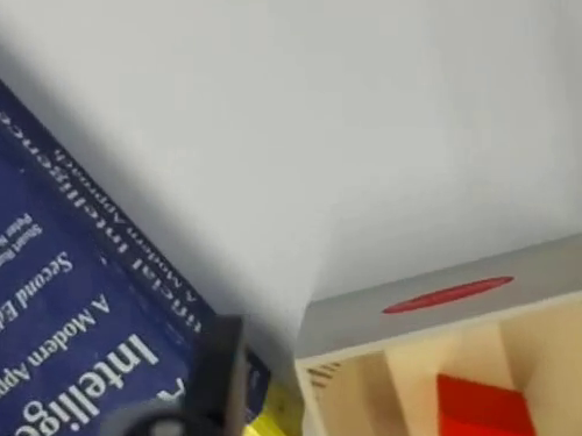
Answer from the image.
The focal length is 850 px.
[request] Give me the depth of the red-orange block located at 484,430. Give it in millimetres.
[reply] Looks like 369 millimetres.
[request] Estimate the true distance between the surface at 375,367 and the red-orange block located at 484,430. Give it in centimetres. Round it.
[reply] Roughly 6 centimetres in a straight line.
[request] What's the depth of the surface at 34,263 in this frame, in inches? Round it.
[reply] I'd say 14 inches.
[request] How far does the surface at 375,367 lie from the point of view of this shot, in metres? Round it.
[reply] The camera is 0.39 metres from the surface at 375,367.
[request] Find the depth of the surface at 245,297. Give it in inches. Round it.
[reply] About 16 inches from the camera.
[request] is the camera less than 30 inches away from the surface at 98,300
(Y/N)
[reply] Y
